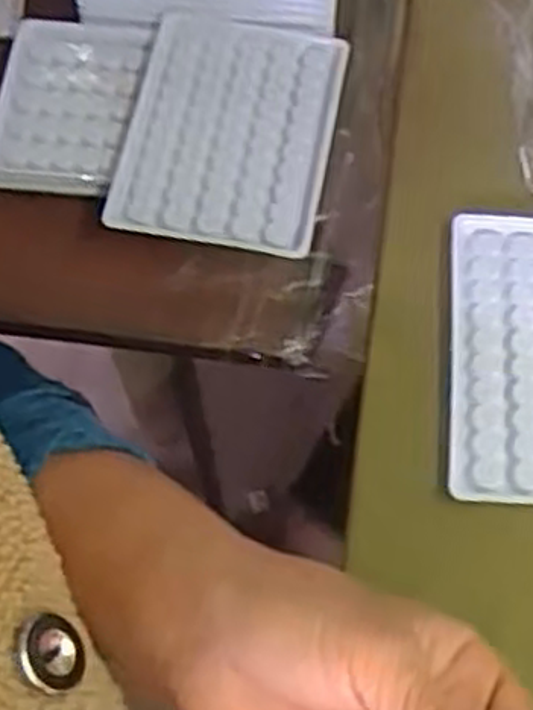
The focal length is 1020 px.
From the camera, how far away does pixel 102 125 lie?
0.508 m

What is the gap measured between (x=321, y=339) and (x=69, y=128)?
0.528 feet

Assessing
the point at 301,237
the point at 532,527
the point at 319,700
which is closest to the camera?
the point at 319,700

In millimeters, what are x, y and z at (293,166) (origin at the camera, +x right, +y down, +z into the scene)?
(13, -89, 491)

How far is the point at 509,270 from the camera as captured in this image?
0.428m

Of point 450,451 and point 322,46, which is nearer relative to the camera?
point 450,451

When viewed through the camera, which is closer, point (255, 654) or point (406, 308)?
point (255, 654)

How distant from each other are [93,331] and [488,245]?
0.184 m

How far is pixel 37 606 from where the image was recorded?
30.3cm

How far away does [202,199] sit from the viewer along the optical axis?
1.580 ft

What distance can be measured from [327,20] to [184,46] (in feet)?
0.237

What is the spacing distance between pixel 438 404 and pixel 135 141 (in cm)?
19.9

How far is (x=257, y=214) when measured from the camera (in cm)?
47.9

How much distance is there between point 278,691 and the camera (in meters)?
0.296

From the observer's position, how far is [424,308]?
0.429m

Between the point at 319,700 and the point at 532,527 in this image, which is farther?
the point at 532,527

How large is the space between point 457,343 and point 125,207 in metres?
0.165

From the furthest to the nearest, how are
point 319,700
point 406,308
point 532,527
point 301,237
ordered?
point 301,237
point 406,308
point 532,527
point 319,700

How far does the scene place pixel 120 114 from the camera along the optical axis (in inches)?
20.16

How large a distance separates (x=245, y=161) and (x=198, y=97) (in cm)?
4.4

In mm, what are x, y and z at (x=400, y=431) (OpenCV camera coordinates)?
(53, 30, 401)

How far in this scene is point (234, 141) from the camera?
499mm

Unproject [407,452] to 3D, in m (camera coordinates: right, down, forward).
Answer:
(0.056, 0.039, 0.398)
